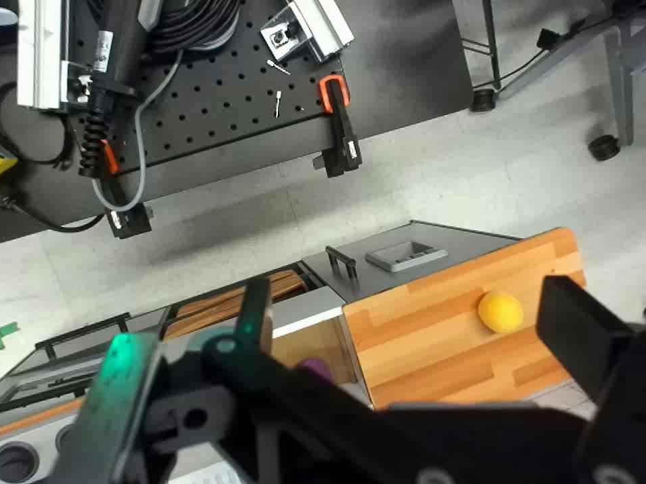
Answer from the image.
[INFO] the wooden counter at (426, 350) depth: 0.74 m.
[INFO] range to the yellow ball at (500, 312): 0.71 m.
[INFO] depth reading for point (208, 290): 1.27 m.
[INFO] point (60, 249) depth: 1.20 m.
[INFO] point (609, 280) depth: 1.46 m.
